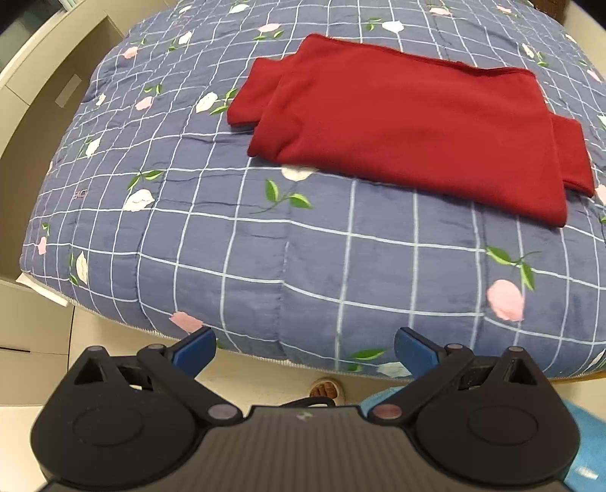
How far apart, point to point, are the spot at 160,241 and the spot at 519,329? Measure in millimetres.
445 millimeters
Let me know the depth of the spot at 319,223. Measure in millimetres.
299 millimeters
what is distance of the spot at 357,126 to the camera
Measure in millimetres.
297 millimeters
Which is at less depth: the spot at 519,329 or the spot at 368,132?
The spot at 519,329
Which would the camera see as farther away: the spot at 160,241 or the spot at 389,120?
The spot at 160,241
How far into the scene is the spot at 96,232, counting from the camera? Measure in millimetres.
370 millimeters
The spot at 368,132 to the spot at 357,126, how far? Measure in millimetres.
15 millimeters
